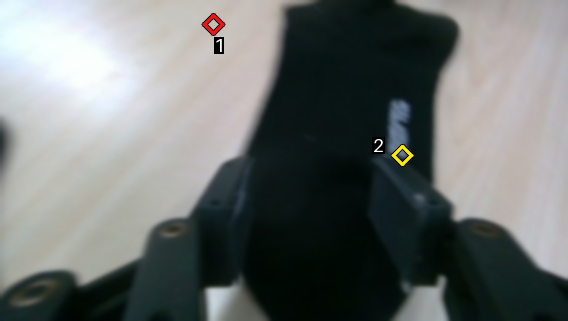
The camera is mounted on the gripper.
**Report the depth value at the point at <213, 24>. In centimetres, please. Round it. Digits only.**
18

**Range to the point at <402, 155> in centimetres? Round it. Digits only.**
12

